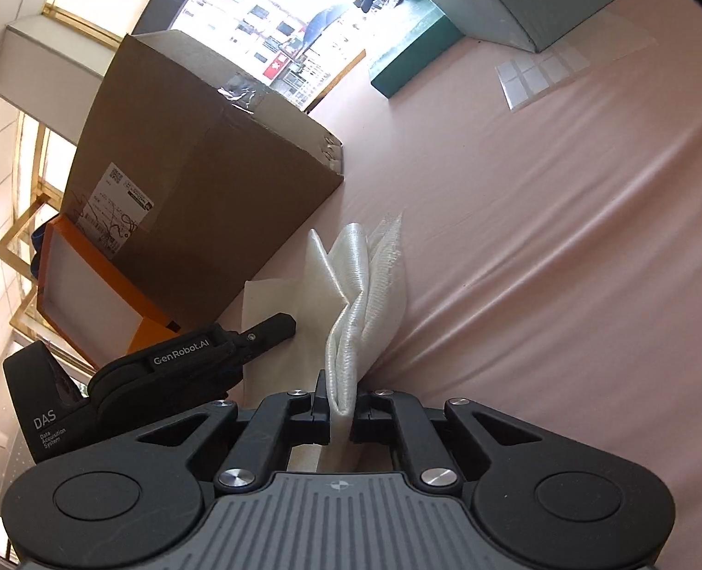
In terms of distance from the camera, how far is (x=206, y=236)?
1.195ft

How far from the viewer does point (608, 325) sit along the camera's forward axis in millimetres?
89

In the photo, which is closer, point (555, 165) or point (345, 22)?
point (555, 165)

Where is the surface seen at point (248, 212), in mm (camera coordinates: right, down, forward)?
(-109, -78, 348)

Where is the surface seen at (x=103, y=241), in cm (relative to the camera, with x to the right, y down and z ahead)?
(-32.2, -6.0, 36.2)

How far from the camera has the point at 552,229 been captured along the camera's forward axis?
12.1 centimetres

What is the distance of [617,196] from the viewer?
0.100 metres

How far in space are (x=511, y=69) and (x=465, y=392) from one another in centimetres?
22.5

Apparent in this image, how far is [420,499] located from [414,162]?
23.1 cm

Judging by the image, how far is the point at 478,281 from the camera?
0.461 ft

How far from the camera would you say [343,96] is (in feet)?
1.983

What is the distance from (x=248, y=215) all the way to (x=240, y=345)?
0.717 ft

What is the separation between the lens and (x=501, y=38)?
0.691 feet

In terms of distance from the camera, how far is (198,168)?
1.018ft

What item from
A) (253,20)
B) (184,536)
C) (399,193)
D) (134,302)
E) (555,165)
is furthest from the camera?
(253,20)

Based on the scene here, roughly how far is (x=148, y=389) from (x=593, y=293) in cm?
18.3

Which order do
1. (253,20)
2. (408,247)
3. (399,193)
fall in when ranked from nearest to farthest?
(408,247)
(399,193)
(253,20)

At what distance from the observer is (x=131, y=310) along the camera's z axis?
0.352 metres

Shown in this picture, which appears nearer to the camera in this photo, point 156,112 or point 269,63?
point 156,112

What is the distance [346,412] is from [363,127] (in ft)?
1.215

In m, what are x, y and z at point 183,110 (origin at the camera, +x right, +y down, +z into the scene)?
(-0.159, -0.170, 0.271)

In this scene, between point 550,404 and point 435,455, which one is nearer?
point 435,455
